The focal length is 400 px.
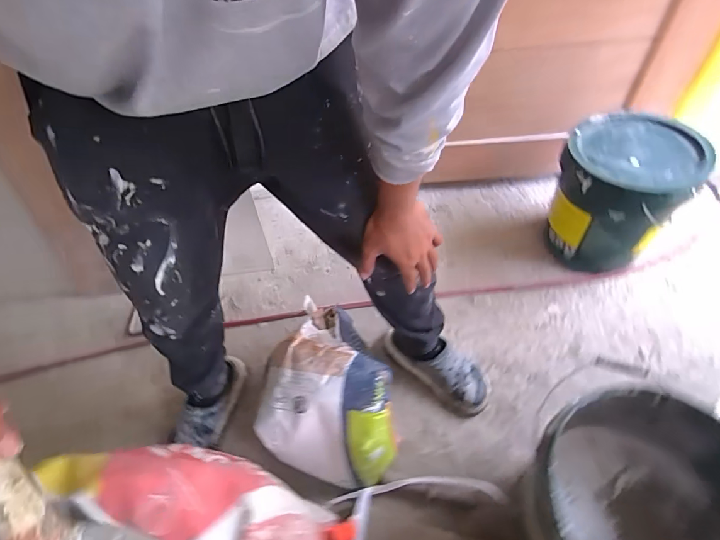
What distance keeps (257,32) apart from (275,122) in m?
0.23

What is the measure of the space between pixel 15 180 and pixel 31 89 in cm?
80.4

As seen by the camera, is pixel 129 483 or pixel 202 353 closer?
pixel 129 483

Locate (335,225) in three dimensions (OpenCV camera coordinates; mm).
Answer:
(-37, -69, 605)

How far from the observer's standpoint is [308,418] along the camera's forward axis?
28.91 inches

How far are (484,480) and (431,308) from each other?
365 millimetres

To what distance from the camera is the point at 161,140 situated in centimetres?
47.2

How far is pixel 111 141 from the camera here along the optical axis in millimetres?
445

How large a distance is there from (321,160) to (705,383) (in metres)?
0.97

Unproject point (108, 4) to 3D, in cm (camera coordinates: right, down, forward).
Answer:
(-12.1, -12.8, 19.1)

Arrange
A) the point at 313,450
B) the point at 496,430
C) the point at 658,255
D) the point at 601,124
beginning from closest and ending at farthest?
the point at 313,450
the point at 496,430
the point at 601,124
the point at 658,255

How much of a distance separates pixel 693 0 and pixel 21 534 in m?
1.42

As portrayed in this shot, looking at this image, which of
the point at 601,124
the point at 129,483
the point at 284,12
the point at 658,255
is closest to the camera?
the point at 284,12

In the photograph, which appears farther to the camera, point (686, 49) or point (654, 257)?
point (654, 257)

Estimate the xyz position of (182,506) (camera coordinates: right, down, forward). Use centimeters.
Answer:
(-20.0, 26.7, 44.7)

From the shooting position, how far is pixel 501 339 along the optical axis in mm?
1020

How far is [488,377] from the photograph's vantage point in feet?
3.09

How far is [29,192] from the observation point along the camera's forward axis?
3.396ft

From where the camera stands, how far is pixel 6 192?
1002 mm

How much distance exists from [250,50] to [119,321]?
43.02 inches

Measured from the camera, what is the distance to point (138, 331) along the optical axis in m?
1.11

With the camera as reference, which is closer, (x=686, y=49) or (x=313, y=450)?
(x=313, y=450)

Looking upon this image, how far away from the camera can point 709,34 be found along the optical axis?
0.94 metres
